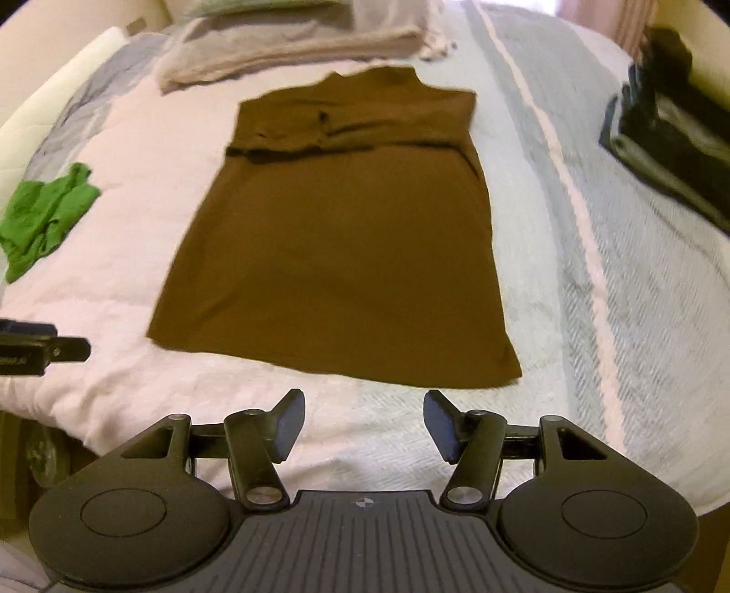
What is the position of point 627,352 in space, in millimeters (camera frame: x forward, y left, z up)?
(275, -271, -39)

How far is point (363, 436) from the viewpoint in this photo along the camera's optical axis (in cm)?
26.8

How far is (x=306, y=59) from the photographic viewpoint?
1.851 feet

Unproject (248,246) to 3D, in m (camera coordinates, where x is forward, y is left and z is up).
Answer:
(0.354, 0.132, 0.076)

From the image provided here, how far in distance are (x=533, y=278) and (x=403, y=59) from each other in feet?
1.696

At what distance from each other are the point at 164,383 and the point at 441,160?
0.421m

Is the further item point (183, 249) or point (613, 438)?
point (183, 249)

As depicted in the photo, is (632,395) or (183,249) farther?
(183,249)

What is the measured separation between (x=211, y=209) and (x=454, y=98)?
0.410 metres

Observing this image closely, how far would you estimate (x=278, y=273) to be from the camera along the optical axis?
0.337 metres

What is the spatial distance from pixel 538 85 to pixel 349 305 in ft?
1.828

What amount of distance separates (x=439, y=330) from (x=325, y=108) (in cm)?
38.9

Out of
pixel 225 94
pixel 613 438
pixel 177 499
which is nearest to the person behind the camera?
pixel 177 499

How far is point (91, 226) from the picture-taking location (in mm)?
421

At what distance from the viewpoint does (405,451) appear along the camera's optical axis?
10.21 inches

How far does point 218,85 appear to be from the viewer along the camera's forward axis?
560 mm

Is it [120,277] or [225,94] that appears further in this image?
[225,94]

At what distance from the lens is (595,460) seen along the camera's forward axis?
0.197 ft

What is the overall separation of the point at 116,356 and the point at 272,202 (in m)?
0.270

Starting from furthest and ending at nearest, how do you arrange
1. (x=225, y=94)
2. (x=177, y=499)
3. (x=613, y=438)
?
(x=225, y=94) > (x=613, y=438) > (x=177, y=499)

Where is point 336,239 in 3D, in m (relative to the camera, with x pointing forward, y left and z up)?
(0.351, 0.034, 0.080)

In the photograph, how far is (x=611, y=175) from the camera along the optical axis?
36.9 cm

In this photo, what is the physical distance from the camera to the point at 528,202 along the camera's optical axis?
0.364 metres
